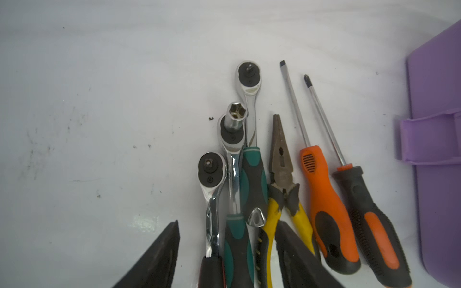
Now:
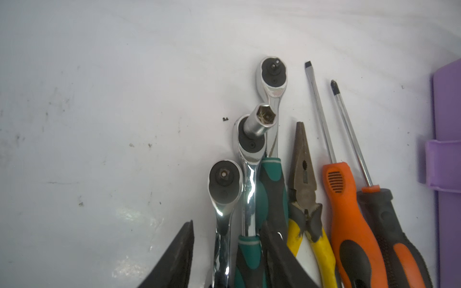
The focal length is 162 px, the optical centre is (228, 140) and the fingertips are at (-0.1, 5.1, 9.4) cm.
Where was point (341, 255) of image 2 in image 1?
[316, 225]
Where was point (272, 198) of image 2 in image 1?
[251, 180]
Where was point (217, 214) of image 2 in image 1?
[206, 197]
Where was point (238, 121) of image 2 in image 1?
[220, 118]
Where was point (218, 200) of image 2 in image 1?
[206, 185]
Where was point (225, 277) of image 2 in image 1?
[216, 247]
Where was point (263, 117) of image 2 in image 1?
[239, 113]
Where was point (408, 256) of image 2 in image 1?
[376, 222]
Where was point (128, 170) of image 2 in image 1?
[133, 167]
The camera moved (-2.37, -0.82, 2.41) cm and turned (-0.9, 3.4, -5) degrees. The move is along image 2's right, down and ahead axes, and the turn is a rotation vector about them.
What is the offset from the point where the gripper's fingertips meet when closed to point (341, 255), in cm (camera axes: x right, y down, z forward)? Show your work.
Same point in image 1: (316, 225)
Lens distortion: small
With the camera's turn undone = (316, 225) rotated by (0.9, -3.4, 5) degrees = (296, 226)
Disparity in x = 296 - 341 = -45 px
Pixels from centre = 296 - 228 = 68 px
Depth = (focal length * move right - pixels from centre * move ahead) / disparity = (162 * (-2.37) - 68 * 2.41) / (-45) = (-383.94 - 163.88) / (-45) = -547.82 / (-45) = 12.2 cm
Right of the camera ~ 8.6 cm
Down from the camera ~ 8.2 cm
From the fingertips = (right, down, depth) - fingertips = (8.6, 8.2, 12.2) - (-0.1, 5.1, 9.4) = (8.7, 3.1, 2.8) cm
Between the fingers? no
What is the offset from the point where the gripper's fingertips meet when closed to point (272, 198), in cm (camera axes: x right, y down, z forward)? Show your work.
Same point in image 1: (251, 180)
Lens distortion: small
With the camera's turn undone = (251, 180) rotated by (0.9, -3.4, 5) degrees = (238, 178)
Disparity in x = 238 - 272 = -34 px
Pixels from centre = 238 - 228 = 10 px
Depth = (focal length * move right - pixels from centre * move ahead) / disparity = (162 * (-2.37) - 10 * 2.41) / (-34) = (-383.94 - 24.1) / (-34) = -408.04 / (-34) = 12.0 cm
Right of the camera ~ 3.3 cm
Down from the camera ~ 4.1 cm
From the fingertips = (right, down, depth) - fingertips = (3.3, 4.1, 12.0) - (-0.1, 5.1, 9.4) = (3.4, -1.0, 2.6) cm
Between the fingers? no
